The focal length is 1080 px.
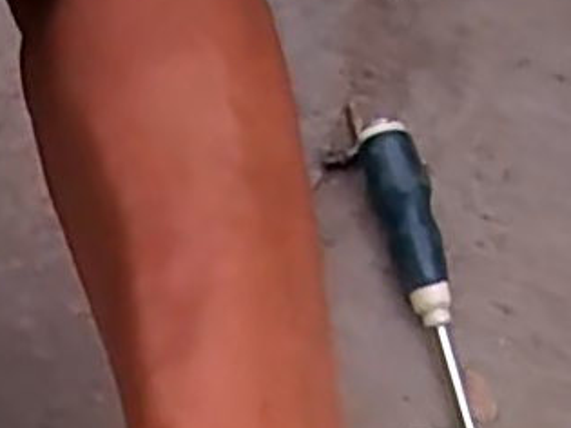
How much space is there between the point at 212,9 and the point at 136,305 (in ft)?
0.29

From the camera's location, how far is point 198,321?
0.24 meters

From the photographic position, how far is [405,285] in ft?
1.72

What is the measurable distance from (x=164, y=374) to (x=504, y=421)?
31.7 centimetres

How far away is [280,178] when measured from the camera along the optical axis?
27.1cm

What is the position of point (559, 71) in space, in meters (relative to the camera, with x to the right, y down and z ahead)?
(0.143, -0.074, 0.562)

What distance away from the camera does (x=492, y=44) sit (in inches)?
22.37

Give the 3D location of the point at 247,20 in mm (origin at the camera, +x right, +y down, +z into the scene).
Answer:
(-10, -52, 299)

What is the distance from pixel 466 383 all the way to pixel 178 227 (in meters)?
0.29

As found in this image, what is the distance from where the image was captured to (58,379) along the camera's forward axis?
0.53 metres

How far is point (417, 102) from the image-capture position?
0.55m

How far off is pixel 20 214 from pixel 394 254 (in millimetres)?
188

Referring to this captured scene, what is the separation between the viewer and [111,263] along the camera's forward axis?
26.7 centimetres

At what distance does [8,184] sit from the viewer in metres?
0.55

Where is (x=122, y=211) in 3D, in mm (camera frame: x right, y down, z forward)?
(-40, 0, 265)

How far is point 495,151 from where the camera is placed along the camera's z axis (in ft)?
1.81
